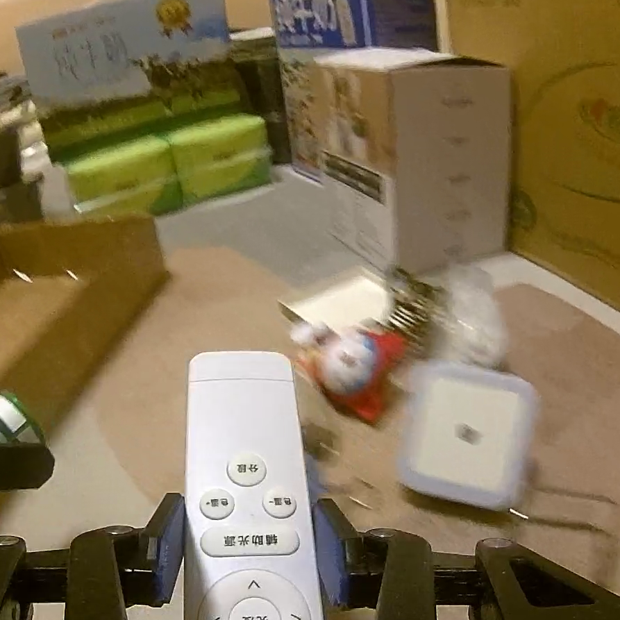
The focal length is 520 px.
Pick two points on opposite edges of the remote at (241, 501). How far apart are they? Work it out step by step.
Physical size: about 3.2 cm
Edges: (185, 501), (308, 501)
Apparent size = 308 - 185 = 123 px
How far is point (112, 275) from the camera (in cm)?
39.4
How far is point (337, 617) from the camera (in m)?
0.189
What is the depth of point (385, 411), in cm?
30.3
